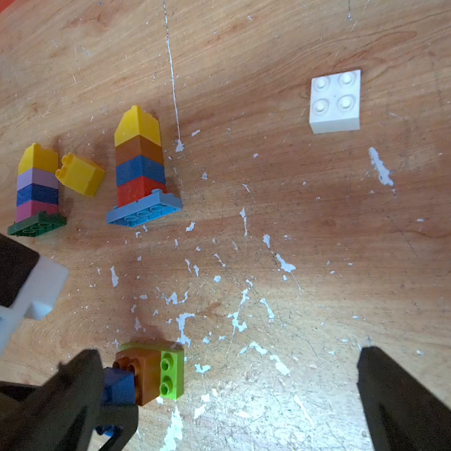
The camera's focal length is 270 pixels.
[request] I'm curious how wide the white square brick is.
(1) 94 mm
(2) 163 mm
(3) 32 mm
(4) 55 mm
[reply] 3
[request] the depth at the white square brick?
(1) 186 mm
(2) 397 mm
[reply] 1
